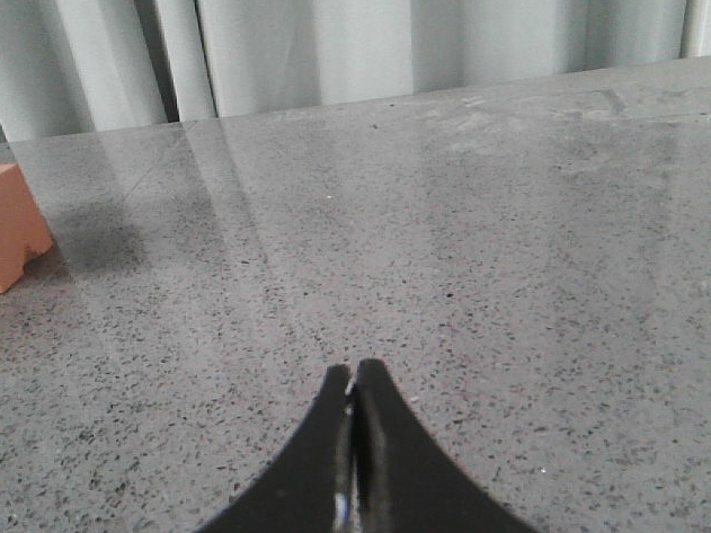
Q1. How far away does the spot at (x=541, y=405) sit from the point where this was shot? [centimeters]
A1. About 20.6 cm from the camera.

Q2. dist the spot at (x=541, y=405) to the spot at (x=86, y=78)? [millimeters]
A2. My estimate is 631 mm.

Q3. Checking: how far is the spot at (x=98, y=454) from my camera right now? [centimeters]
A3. I'd say 21.3 cm.

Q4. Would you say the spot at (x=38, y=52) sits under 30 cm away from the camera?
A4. no

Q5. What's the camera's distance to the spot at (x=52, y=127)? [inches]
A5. Maybe 26.6 in.

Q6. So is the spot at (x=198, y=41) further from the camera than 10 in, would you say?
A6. yes

